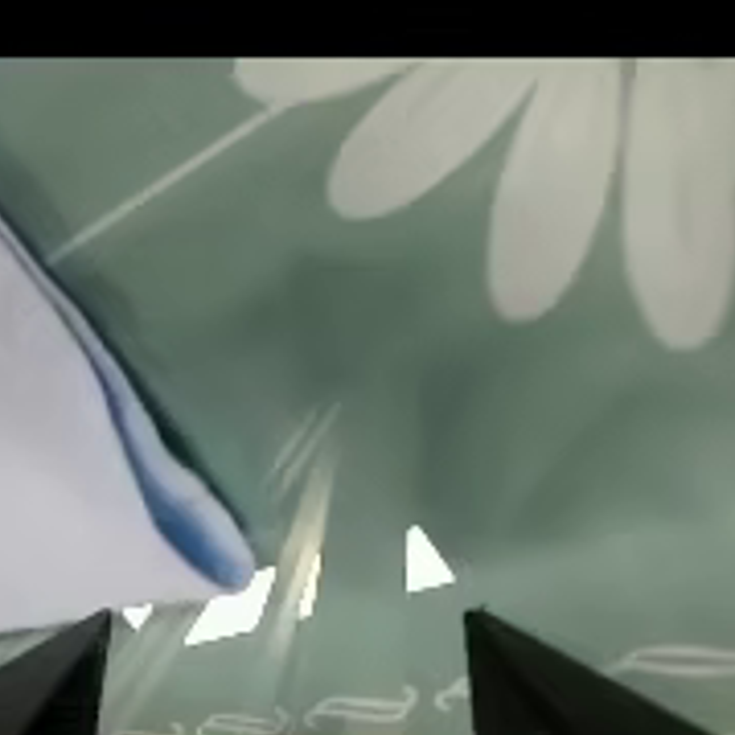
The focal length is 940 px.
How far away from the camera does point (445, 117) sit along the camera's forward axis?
14.3 centimetres

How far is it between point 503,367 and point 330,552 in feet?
0.200

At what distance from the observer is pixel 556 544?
0.179m

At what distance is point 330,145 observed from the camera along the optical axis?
150 millimetres

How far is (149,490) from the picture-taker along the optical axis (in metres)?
0.202

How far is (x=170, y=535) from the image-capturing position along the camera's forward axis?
0.683ft

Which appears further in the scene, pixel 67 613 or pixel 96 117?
pixel 67 613

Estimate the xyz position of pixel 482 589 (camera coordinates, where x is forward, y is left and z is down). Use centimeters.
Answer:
(19.1, -2.3, 4.5)

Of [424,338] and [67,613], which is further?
[67,613]

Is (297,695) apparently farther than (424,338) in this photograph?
Yes

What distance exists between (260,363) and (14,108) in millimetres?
62

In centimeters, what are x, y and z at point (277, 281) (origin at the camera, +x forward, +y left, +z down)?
(16.6, 1.6, -1.5)

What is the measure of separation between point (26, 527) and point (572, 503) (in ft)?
0.430

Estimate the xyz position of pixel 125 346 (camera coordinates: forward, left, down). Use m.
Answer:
(0.184, 0.048, -0.004)

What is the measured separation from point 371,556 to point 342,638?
29mm

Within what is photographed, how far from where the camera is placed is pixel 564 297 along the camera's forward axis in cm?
15.3

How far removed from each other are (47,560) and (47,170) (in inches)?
4.15

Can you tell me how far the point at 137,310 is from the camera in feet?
0.584

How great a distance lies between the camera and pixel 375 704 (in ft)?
0.724

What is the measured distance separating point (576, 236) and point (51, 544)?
0.482 feet

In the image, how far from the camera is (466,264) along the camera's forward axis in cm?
15.4
